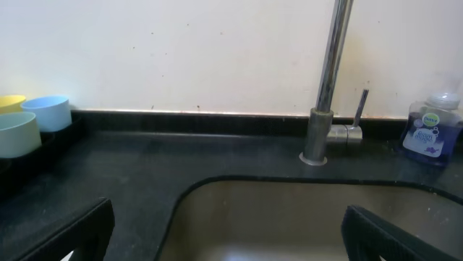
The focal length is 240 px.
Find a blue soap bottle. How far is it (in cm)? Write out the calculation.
Location: (435, 124)
Opposite edges: (422, 162), (443, 93)
Apparent span = √((443 − 422)² + (162 − 93)²) = 72 px
Physical span ≈ 12.3 cm
Depth = focal length × physical span ÷ apparent span = 240 × 12.3 ÷ 72 = 41.0 cm
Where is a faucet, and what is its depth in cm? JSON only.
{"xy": [323, 133], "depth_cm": 38.8}
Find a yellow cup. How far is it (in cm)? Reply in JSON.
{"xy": [13, 102], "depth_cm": 46.6}
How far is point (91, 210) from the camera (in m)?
0.08
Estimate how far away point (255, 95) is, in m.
0.48
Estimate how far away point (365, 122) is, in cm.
48.2
